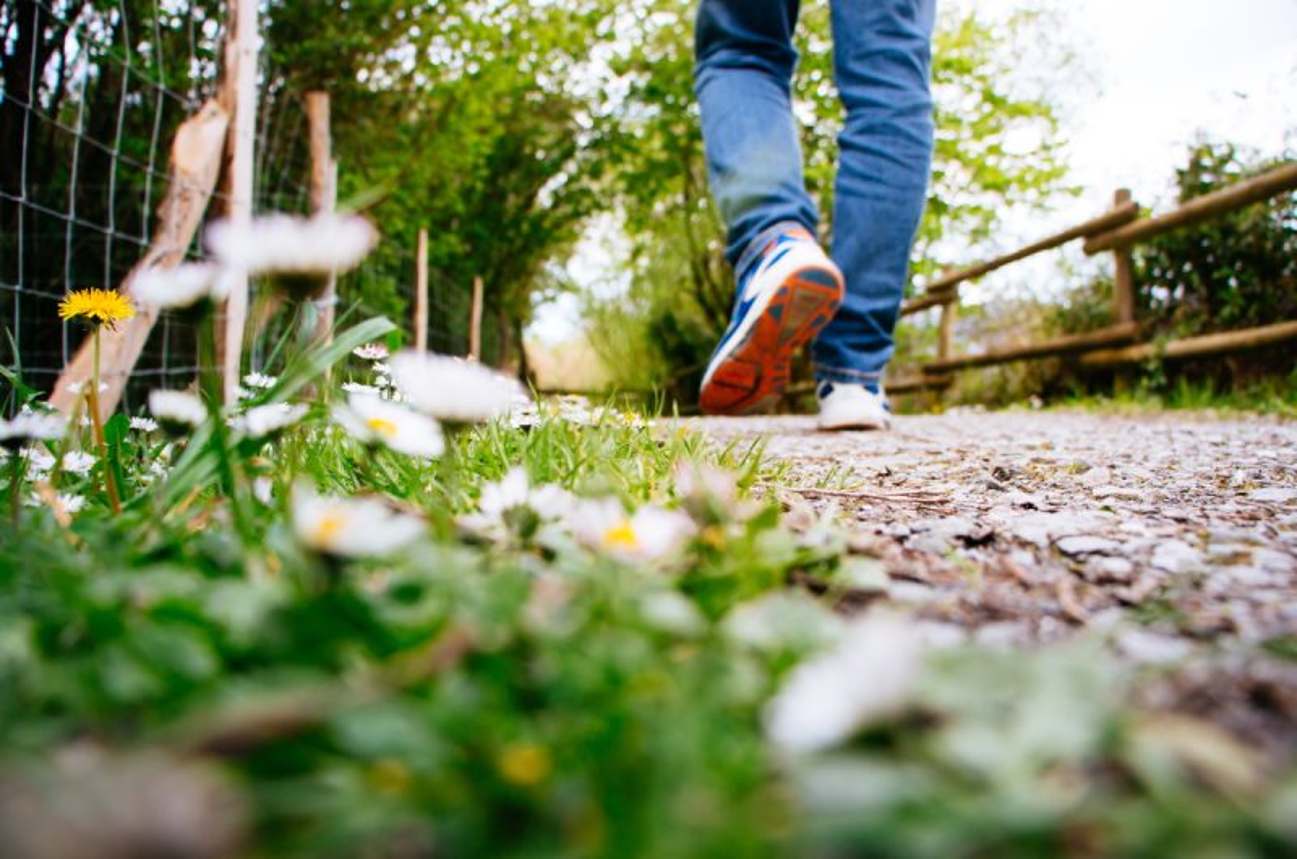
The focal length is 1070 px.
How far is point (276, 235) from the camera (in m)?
0.642
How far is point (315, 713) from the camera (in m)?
0.518
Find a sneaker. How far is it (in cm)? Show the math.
Position in the image: (772, 324)
Endpoints: (722, 414), (817, 242)
Apparent span = sqrt((817 - 722)^2 + (414 - 242)^2) = 196 px
True span ≈ 27.0 cm
Distance = focal length * true span / apparent span = 1070 * 27.0 / 196 = 147.4 cm
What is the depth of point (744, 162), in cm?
155.6
